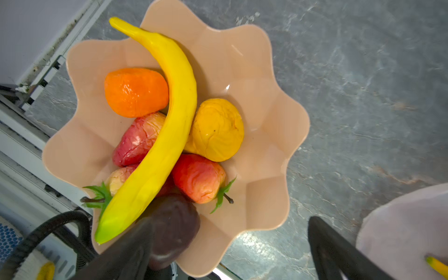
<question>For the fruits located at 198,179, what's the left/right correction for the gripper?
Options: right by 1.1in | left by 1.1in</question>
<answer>left by 1.1in</answer>
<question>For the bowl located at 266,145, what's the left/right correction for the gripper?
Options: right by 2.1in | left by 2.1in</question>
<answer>right by 2.1in</answer>
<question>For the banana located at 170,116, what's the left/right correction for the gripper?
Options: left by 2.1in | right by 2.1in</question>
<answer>left by 2.1in</answer>
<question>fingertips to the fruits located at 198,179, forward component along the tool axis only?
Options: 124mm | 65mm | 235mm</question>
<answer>65mm</answer>
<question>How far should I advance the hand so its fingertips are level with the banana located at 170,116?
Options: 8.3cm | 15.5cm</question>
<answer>8.3cm</answer>
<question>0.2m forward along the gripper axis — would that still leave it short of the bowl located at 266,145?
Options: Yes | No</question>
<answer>No</answer>
